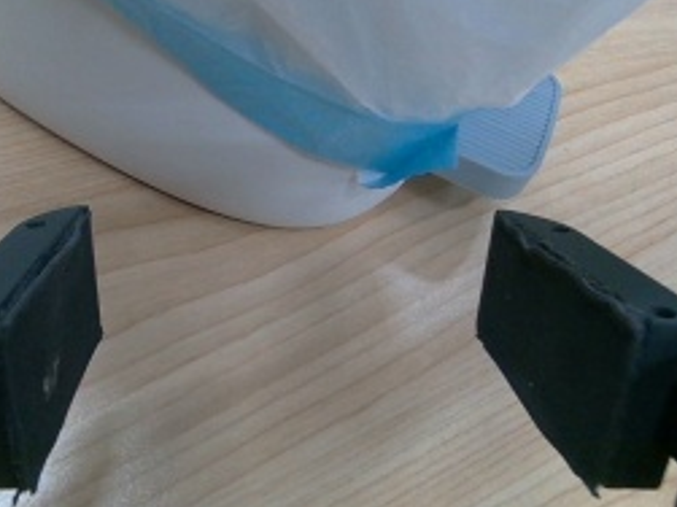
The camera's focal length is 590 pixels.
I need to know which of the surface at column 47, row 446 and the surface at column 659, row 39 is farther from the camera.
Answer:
the surface at column 659, row 39
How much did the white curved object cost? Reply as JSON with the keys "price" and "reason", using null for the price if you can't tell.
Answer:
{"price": null, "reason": "I can't tell the price from the photo."}
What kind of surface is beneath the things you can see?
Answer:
A light wood-grain surface
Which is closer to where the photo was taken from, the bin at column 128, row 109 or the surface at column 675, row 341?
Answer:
the surface at column 675, row 341
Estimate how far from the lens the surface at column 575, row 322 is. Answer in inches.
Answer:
3.5 inches
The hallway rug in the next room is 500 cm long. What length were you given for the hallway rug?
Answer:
500 cm
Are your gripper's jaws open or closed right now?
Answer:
Open
